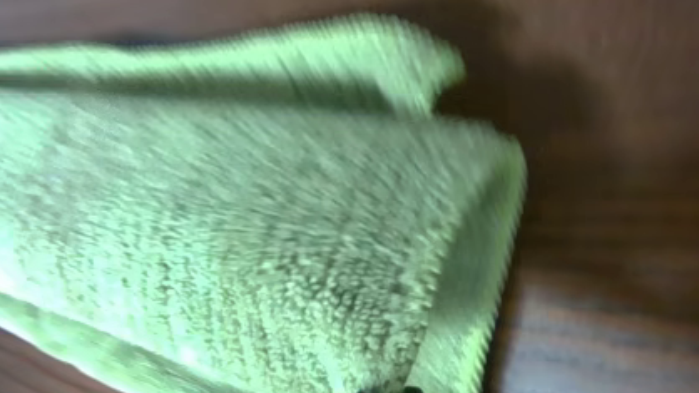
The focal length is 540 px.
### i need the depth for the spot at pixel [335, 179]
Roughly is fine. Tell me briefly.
Somewhere near 123 millimeters.

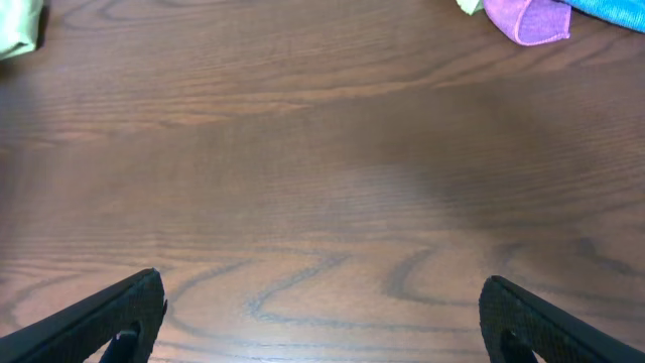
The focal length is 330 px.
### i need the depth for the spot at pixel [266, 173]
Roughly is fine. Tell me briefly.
Somewhere near 374 millimeters.

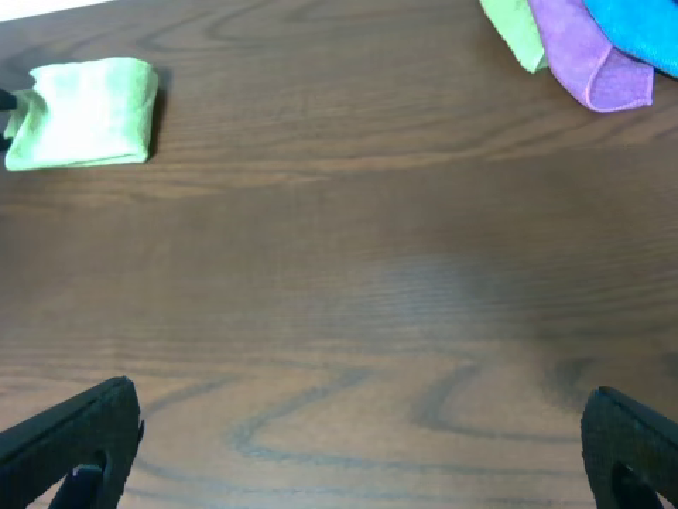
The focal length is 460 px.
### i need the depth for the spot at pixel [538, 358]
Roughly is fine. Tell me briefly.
Somewhere near 321 millimeters.

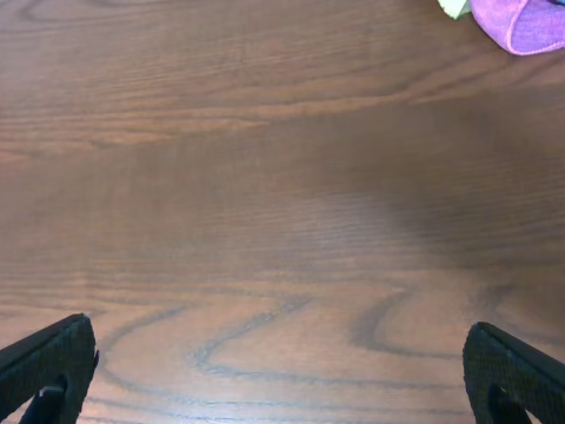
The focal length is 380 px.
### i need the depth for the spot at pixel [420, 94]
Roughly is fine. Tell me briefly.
Somewhere near 373 millimeters.

